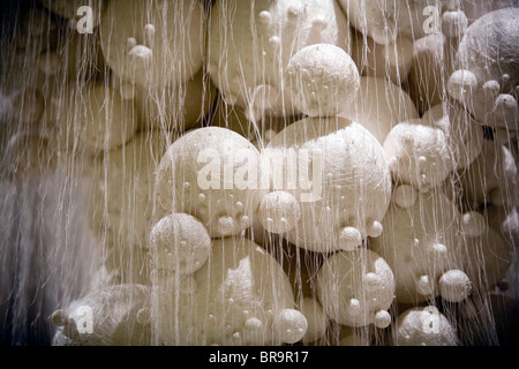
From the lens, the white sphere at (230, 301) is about two hundred twenty-three centimetres away.
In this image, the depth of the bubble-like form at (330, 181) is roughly two hundred twenty-four centimetres.
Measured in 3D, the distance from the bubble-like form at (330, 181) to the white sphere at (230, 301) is forty-six centimetres.
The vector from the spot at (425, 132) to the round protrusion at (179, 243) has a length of eighty-three centimetres.
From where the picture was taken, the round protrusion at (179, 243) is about two hundred sixteen centimetres away.
